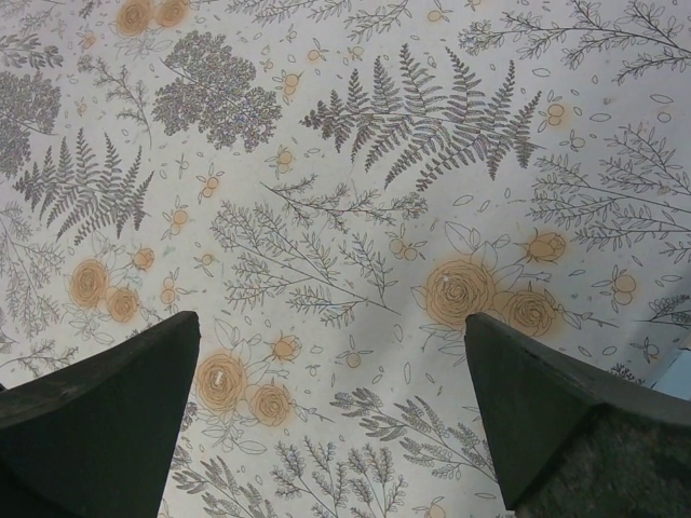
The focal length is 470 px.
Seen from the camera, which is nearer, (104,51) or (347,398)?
(347,398)

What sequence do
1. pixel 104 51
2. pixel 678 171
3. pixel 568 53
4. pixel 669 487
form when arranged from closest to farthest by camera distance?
pixel 669 487 → pixel 678 171 → pixel 568 53 → pixel 104 51

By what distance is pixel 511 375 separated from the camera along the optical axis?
4.37 inches

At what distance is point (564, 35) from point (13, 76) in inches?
19.07

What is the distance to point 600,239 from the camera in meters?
0.265

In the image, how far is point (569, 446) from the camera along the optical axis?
0.084m

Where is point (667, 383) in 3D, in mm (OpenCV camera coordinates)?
(118, 46, 173)

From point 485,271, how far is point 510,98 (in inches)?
4.33

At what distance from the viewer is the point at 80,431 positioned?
0.260 feet

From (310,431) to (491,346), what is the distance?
7.95 inches

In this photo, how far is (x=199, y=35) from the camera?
0.381 meters

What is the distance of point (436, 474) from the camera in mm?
270

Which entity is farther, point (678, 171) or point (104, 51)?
point (104, 51)

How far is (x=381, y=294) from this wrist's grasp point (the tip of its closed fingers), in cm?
15.2

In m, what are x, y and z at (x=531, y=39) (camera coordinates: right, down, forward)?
(0.117, -0.138, 0.296)

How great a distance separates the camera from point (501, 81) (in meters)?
0.298

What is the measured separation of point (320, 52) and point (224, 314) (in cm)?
20.3

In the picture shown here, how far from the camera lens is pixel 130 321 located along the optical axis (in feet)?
1.162

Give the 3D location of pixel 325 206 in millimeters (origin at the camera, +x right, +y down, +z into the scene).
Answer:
(-14, -36, 320)

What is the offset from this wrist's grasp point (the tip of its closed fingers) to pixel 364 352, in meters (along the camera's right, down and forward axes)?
(0.016, 0.040, 0.146)

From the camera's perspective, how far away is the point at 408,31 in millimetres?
323

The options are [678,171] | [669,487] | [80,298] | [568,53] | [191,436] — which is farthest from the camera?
[80,298]

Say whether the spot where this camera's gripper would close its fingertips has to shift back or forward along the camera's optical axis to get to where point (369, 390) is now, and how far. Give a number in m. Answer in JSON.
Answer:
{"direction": "forward", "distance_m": 0.141}

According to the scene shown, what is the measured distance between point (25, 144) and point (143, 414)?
43.1 cm

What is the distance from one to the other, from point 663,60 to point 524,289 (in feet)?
0.502

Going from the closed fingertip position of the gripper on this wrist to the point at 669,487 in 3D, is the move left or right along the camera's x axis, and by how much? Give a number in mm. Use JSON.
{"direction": "right", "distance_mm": 46}
